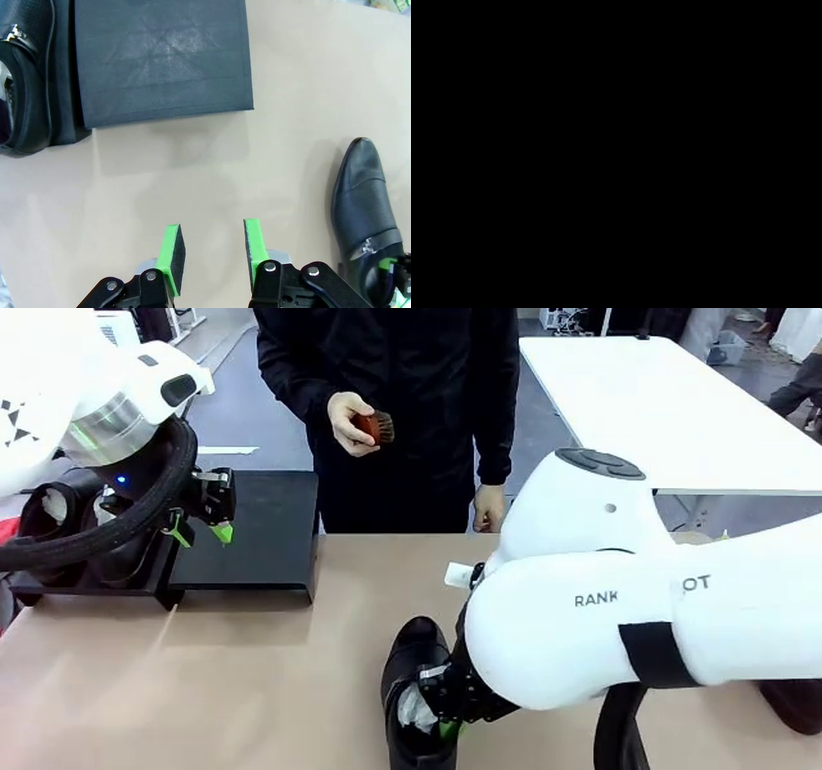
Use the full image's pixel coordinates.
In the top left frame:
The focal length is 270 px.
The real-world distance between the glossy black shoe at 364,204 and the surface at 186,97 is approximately 30 centimetres.
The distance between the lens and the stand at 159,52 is 30 centimetres.
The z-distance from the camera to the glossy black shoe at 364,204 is 35 centimetres.
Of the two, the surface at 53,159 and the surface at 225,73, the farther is the surface at 53,159.
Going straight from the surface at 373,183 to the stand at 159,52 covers 36 centimetres.
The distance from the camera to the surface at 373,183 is 36 centimetres.
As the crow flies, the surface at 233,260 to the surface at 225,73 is 27 centimetres.
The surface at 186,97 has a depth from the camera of 32 centimetres.
